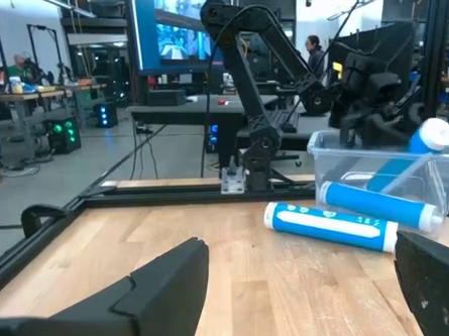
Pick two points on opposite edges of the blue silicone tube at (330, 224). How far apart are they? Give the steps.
Actual size ≈ 4.7 cm
Edge pixels: (327, 240), (333, 212)
Apparent size = √((333 − 327)² + (240 − 212)²) = 29 px
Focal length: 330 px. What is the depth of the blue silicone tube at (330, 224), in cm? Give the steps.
Depth = focal length × actual size / apparent size = 330 × 4.7 / 29 = 53.5 cm
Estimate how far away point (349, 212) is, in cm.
56.9
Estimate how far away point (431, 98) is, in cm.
67.3
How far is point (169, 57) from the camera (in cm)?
126.5
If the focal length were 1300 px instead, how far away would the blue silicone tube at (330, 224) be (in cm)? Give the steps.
Depth = focal length × actual size / apparent size = 1300 × 4.7 / 29 = 210.7 cm
